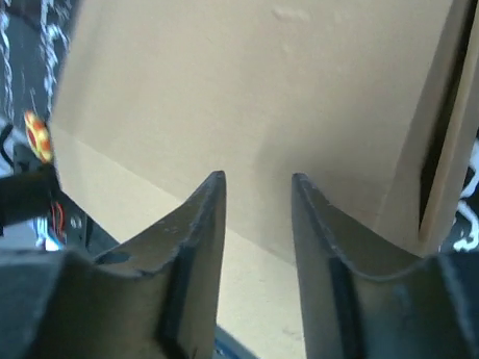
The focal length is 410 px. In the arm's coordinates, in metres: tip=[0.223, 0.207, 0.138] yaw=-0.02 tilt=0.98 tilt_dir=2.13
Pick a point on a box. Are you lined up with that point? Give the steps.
Box: pixel (282, 24)
Spot straight below the gripper: (285, 170)
Offset right in the picture ≈ -0.012 m
Offset up in the picture ≈ 0.060 m
Picture right, in the arm's axes = (cos(yaw), sin(yaw)) = (cos(-0.02), sin(-0.02)) = (1.000, -0.020)
Picture up, in the arm's axes = (-sin(yaw), cos(yaw)) = (0.020, 1.000)
Move = offset right · picture right + offset up · picture up = -0.012 · (1.000, -0.020) + 0.060 · (0.020, 1.000) = (-0.011, 0.060) m
New position = tip + move = (0.223, 0.207) + (-0.011, 0.060) = (0.212, 0.267) m
Distance to move = √((-0.011)² + 0.060²) = 0.061 m
Lined up (within 0.02 m)? 0.061 ≥ 0.02, so no
